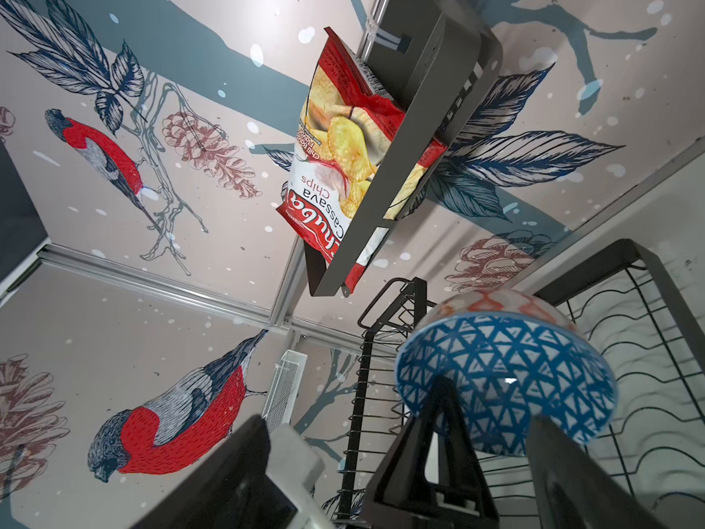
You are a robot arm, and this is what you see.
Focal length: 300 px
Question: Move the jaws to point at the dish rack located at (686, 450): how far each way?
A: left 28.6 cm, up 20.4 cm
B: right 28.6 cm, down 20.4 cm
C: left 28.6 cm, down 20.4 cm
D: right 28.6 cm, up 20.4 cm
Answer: B

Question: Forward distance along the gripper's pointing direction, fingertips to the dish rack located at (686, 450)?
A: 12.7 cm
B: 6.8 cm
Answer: A

